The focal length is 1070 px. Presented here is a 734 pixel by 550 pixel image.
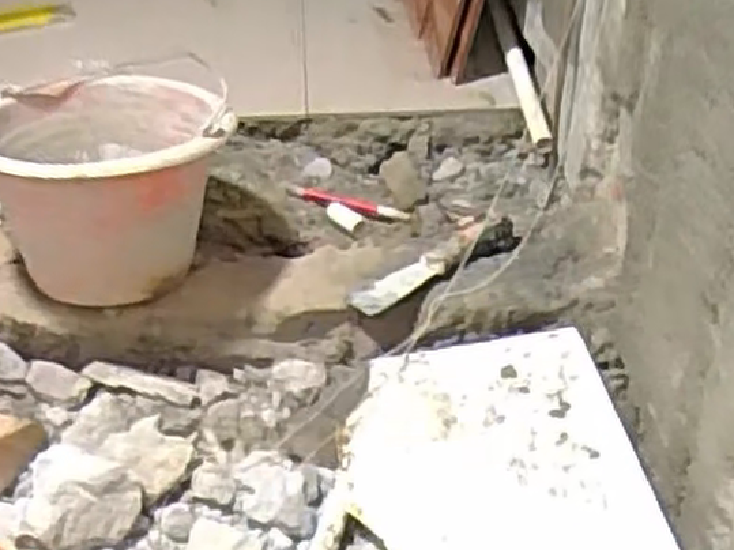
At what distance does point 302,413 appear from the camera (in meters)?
1.036

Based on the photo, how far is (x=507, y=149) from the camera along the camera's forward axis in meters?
1.230

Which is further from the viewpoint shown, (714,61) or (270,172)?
(270,172)

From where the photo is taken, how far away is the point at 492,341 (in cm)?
105.6

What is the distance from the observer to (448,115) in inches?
49.69

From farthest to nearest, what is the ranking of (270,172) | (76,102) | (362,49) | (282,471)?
(362,49)
(270,172)
(76,102)
(282,471)

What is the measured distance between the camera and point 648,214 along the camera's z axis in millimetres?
961

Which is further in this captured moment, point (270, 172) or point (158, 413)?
point (270, 172)

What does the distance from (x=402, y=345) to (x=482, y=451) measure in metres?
0.145

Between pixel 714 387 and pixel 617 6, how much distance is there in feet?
1.137

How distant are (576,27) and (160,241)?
45.8 centimetres

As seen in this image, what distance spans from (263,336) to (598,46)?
17.03 inches

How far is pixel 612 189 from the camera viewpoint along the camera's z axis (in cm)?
105.9

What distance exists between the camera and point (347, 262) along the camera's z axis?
3.677 ft

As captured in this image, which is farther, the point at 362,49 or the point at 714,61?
the point at 362,49

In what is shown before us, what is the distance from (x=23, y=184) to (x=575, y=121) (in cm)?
54.7

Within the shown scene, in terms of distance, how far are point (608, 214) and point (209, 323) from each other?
16.42 inches

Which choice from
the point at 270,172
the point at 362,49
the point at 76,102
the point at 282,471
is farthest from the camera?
the point at 362,49

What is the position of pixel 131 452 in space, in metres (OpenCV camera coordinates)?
(-0.212, 0.160, 0.970)

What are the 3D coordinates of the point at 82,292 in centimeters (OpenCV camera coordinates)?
(-27.0, 1.6, 101.5)

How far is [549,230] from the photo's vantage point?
1.148 meters

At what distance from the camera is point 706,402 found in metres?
0.848

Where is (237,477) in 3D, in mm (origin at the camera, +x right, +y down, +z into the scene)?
(-116, 181, 970)
